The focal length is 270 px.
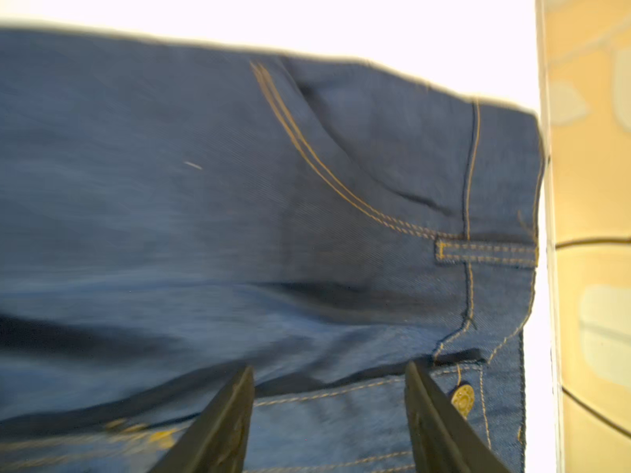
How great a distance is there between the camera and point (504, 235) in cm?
17.4

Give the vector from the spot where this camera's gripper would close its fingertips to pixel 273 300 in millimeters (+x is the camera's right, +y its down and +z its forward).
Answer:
(-27, -15, 56)

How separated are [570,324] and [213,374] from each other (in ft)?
0.986

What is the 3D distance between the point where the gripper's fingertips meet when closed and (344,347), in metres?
0.066

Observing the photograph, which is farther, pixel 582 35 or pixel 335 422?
pixel 582 35

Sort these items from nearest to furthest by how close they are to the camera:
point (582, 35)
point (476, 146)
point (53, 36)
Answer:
point (53, 36) → point (476, 146) → point (582, 35)

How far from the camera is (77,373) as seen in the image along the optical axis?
136 millimetres

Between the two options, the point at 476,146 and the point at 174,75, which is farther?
the point at 476,146

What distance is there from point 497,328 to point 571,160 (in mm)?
167

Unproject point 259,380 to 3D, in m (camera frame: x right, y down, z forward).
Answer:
(-0.031, 0.075, 0.152)

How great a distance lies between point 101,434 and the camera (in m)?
0.129

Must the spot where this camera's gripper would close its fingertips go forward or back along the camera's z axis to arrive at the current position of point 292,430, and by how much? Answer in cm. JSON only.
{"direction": "forward", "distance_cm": 5.3}

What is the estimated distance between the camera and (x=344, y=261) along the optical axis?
158 mm

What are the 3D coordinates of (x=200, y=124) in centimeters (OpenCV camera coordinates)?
(-6.0, -5.6, 14.3)

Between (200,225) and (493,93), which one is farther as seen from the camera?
(493,93)

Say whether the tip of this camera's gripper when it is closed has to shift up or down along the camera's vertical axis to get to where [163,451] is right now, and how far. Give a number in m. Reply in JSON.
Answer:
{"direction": "down", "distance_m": 0.047}

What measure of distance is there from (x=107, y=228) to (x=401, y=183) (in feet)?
0.523

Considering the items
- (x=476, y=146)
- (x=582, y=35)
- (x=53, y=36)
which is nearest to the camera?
(x=53, y=36)

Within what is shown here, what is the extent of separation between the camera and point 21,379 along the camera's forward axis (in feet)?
0.434

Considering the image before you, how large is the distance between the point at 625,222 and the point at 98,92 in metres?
0.353

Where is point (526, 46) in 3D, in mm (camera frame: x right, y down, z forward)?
(147, -124, 175)

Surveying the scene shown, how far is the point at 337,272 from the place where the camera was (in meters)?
0.157

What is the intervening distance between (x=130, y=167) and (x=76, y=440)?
120mm

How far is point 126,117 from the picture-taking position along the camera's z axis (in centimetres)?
13.7

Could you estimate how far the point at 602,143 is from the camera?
199mm

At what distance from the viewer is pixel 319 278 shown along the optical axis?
0.155 metres

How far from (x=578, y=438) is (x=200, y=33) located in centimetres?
41.7
